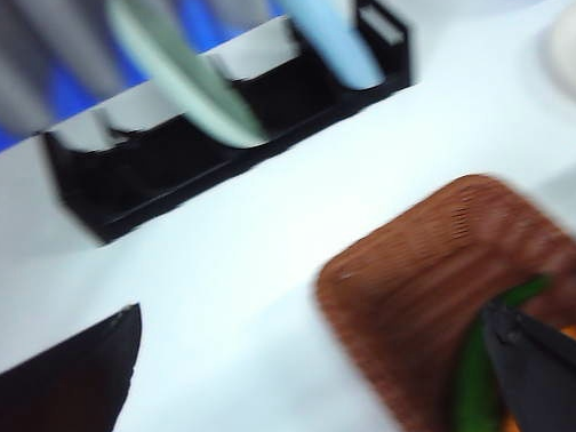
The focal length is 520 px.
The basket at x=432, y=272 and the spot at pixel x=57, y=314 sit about 14.8 inches from each other.
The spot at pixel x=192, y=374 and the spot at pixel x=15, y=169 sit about 15.4 inches from each other.
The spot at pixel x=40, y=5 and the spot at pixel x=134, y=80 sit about 6.0 inches from each other.
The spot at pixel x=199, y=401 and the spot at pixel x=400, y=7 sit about 22.1 inches from each other.
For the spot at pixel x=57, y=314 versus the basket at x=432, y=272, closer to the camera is the basket at x=432, y=272.
